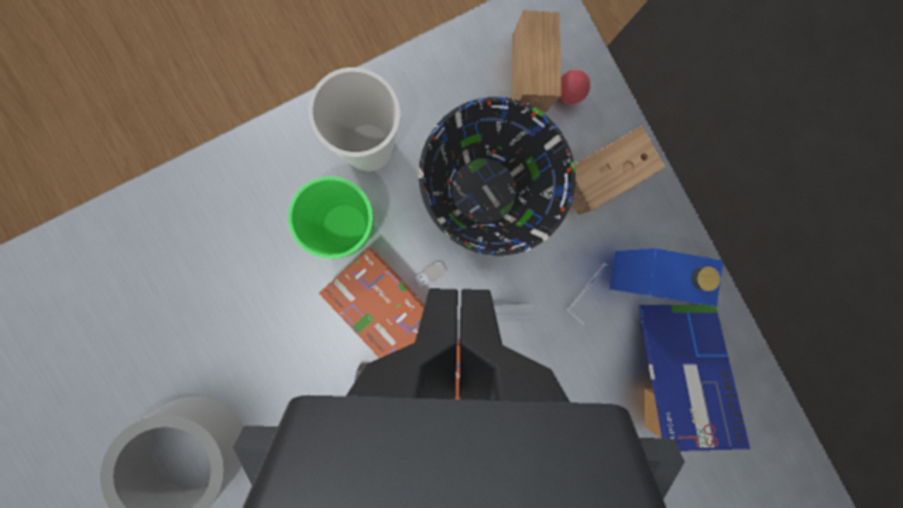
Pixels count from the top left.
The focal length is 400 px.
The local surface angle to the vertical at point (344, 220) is 90 deg.
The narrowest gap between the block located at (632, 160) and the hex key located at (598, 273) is 5.7 centimetres.
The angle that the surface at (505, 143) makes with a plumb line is 26 deg.
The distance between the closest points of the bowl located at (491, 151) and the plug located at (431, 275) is 4.2 centimetres.
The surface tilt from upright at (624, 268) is 0 deg.
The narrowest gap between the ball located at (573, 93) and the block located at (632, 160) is 5.2 centimetres.
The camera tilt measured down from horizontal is 84 deg.
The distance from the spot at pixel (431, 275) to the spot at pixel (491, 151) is 13.7 centimetres.
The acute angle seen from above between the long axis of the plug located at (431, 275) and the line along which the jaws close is 32 deg.
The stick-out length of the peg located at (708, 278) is 0.9 centimetres.
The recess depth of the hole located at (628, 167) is 0.3 centimetres.
